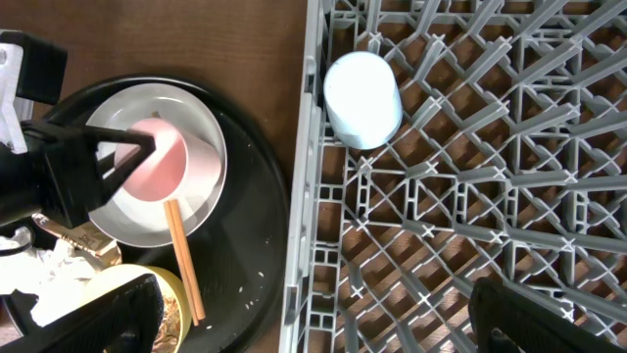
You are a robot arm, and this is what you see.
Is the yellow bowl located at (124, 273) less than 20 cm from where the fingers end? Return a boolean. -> false
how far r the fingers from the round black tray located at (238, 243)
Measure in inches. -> around 11.1 in
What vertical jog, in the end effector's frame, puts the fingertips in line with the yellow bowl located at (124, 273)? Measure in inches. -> 6.3 in down
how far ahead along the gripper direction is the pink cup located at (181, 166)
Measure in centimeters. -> around 21.0 cm
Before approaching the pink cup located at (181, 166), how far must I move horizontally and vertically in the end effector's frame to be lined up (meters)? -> 0.126 m left, 0.048 m down
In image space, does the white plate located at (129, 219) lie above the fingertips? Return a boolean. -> true
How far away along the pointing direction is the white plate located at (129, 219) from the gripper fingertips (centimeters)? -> around 24.7 cm
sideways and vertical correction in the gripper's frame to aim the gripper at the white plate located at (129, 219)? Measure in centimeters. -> 21.7 cm left, 13.1 cm down
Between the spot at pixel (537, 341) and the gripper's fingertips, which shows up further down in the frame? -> the spot at pixel (537, 341)
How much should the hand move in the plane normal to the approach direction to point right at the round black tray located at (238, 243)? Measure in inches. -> 3.3 in left, 5.8 in down
